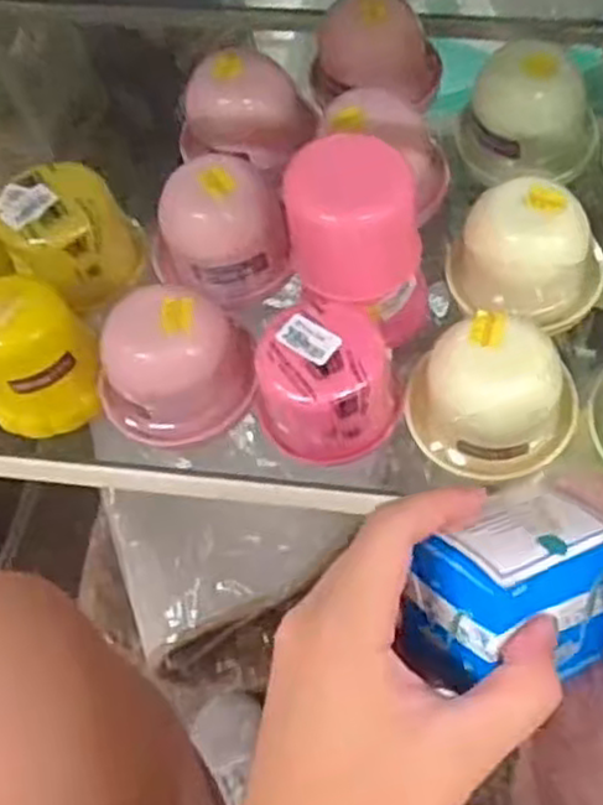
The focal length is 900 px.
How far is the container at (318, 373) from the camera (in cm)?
48.4
